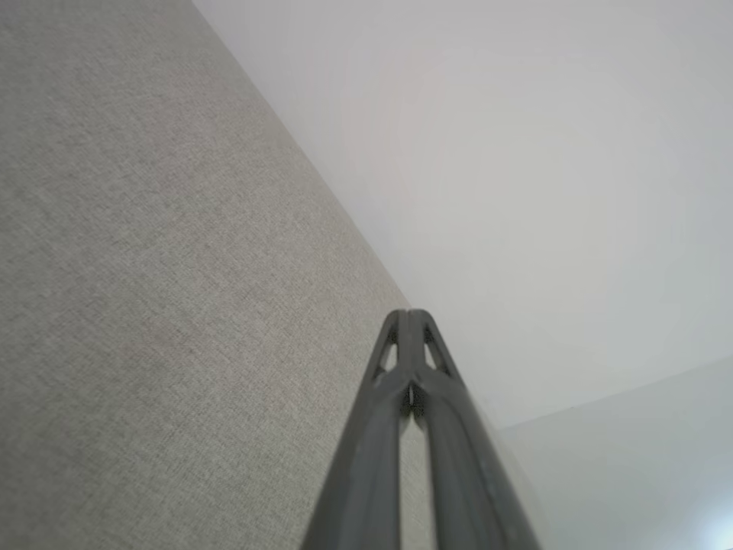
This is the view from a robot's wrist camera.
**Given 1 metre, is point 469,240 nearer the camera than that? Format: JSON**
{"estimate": true}

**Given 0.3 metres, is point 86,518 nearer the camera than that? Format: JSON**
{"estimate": true}

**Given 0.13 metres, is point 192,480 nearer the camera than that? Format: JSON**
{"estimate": false}

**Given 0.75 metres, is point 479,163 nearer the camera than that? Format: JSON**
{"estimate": true}

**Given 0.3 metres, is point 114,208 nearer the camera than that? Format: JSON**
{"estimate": true}

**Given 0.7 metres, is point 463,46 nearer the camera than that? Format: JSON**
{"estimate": true}

